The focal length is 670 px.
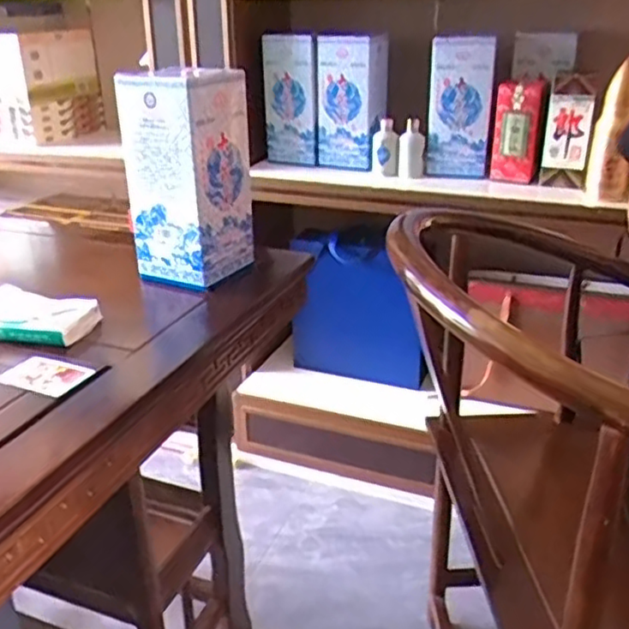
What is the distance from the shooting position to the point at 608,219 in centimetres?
124.4

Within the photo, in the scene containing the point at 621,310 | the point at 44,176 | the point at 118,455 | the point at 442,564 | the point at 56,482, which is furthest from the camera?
the point at 44,176

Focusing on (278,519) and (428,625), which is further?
(278,519)

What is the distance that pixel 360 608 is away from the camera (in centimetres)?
136.0

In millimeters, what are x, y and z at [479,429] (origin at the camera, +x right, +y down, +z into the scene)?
(277, 194, 1123)

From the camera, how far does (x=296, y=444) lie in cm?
168.8

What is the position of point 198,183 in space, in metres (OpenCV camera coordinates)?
(-0.152, -0.172, 0.877)

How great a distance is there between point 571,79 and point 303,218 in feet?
2.336

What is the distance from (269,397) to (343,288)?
1.174ft

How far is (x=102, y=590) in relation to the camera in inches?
37.19

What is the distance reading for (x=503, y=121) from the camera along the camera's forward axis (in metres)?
1.429

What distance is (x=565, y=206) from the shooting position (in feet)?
4.150

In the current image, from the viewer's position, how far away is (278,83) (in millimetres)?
1534

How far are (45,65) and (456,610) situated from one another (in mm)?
1653

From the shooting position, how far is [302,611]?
1370 millimetres

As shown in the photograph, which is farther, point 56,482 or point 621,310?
point 621,310

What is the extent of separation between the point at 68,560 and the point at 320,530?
2.362 ft

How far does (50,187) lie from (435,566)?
1492 mm

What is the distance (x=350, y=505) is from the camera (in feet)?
5.329

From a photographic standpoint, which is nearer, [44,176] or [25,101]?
[25,101]

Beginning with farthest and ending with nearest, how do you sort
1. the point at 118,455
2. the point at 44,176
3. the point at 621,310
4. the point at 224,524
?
1. the point at 44,176
2. the point at 621,310
3. the point at 224,524
4. the point at 118,455

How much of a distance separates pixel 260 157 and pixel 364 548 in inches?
37.02

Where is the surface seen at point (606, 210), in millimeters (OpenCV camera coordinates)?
(543, -194, 1243)
